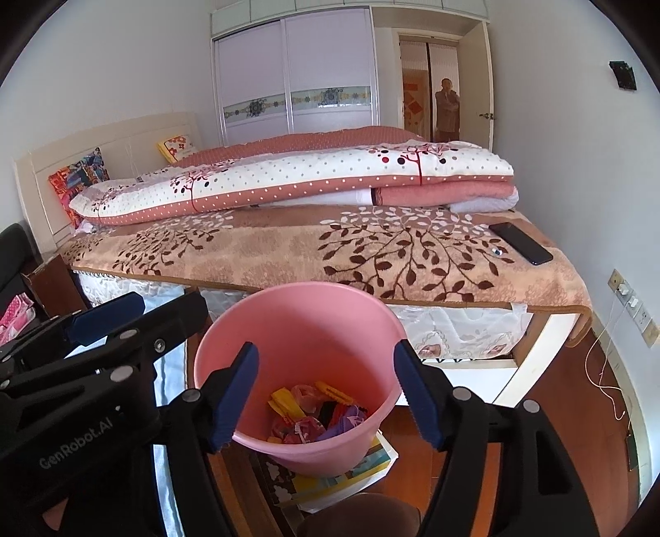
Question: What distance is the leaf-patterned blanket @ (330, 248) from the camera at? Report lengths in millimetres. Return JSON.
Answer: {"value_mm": 453}

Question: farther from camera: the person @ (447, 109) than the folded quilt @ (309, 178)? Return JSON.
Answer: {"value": true}

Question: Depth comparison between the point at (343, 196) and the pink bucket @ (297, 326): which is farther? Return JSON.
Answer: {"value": "point at (343, 196)"}

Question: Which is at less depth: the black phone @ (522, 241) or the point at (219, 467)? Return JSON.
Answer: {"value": "point at (219, 467)"}

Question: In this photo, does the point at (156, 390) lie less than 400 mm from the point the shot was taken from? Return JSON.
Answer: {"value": true}

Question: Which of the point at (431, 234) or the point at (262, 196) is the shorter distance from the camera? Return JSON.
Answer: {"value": "point at (431, 234)"}

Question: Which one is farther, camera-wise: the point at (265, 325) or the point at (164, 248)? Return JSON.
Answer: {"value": "point at (164, 248)"}

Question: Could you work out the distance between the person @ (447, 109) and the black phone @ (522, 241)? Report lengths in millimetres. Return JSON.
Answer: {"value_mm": 3210}

